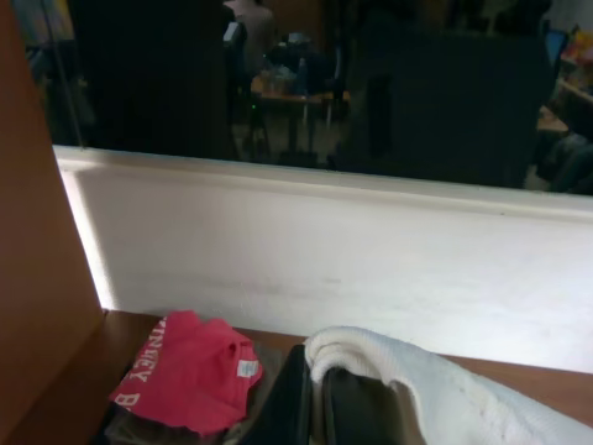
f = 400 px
Not the pixel distance, the real one: how far is the point at column 588, row 319 from the point at column 269, row 89? (in inches) Answer: about 30.0in
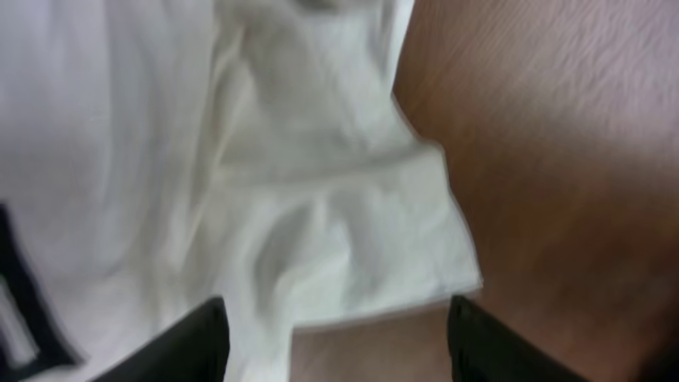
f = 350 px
Not the pixel distance, the real one: how far is the point at column 407, row 224 from the point at column 582, row 181? (in inches) Answer: about 3.7in
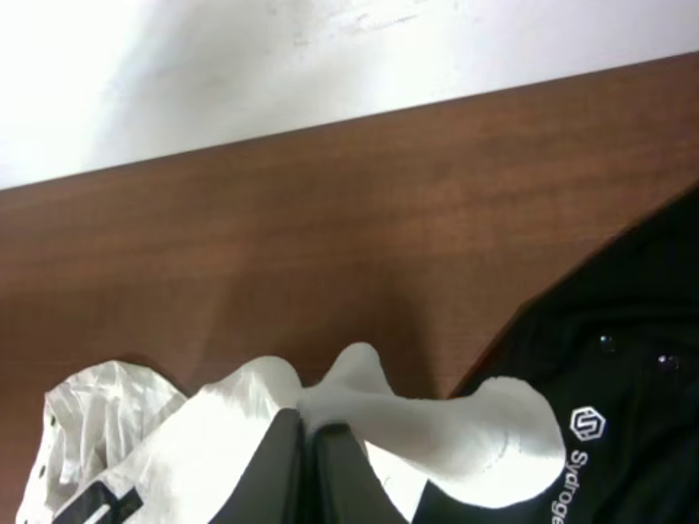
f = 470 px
Not the pixel distance, the real one: how far is the point at column 455, row 377 from the point at column 679, row 122? (in inches) Answer: about 10.6in
